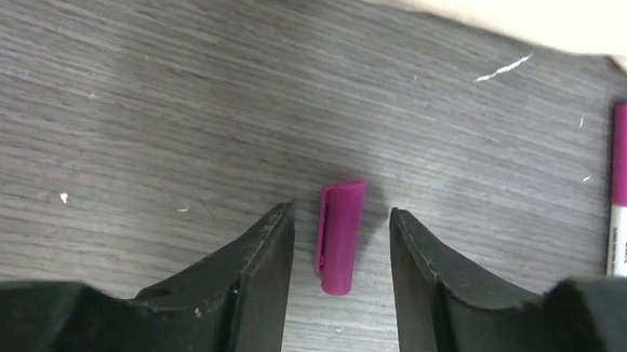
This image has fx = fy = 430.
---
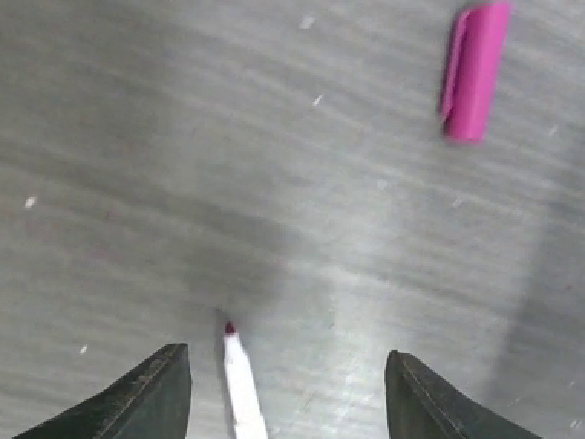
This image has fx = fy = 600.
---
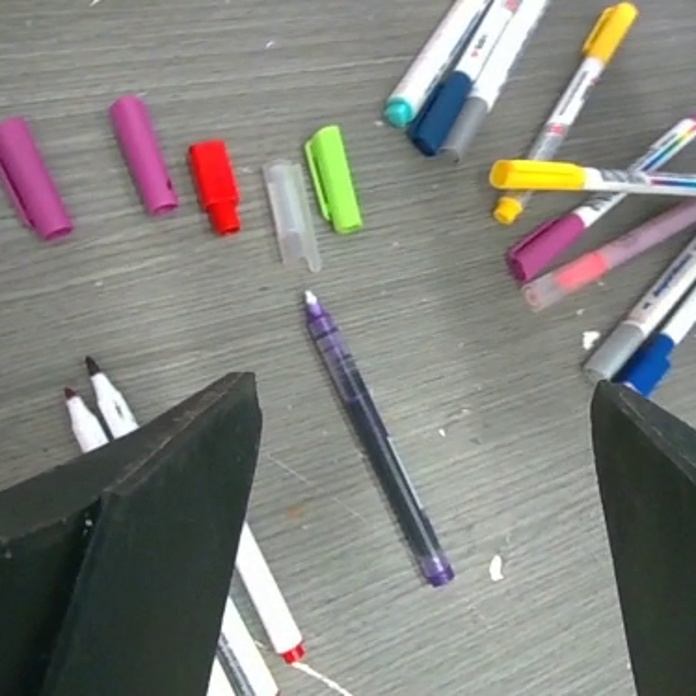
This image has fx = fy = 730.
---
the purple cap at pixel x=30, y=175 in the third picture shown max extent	42 millimeters
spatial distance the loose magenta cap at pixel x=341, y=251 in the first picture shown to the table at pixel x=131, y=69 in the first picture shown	91 millimeters
